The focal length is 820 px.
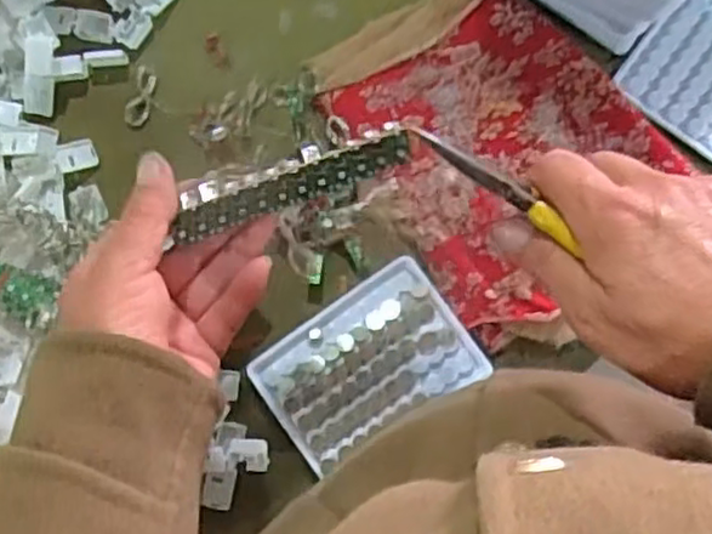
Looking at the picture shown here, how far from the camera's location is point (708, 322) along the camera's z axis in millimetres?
296

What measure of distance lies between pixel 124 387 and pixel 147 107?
298 mm

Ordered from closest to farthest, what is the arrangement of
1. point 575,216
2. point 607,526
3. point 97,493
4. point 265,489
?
1. point 607,526
2. point 97,493
3. point 575,216
4. point 265,489

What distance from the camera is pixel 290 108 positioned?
54.8 cm

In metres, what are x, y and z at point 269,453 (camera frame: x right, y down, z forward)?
(-0.057, 0.122, 0.534)

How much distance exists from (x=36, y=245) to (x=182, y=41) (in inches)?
6.77

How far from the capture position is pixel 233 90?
1.806 feet

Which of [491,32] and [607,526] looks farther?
[491,32]

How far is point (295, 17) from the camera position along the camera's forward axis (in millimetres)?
556

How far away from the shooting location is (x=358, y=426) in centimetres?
51.9

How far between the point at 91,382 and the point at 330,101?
0.990 feet

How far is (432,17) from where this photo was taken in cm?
54.7

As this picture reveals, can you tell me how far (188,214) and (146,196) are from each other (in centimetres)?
2.9

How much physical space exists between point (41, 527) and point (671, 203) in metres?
0.256

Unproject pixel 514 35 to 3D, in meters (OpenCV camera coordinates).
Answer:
(0.103, -0.151, 0.539)

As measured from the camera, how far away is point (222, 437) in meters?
0.531

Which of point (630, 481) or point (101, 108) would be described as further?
point (101, 108)

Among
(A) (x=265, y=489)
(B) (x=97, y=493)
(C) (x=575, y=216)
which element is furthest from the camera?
(A) (x=265, y=489)

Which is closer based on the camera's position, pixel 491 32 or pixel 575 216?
pixel 575 216

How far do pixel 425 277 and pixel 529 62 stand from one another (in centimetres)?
15.8

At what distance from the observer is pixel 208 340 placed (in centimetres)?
37.8

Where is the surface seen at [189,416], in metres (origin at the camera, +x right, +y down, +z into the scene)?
(-0.065, 0.059, 0.317)

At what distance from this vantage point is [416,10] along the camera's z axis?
1.805ft
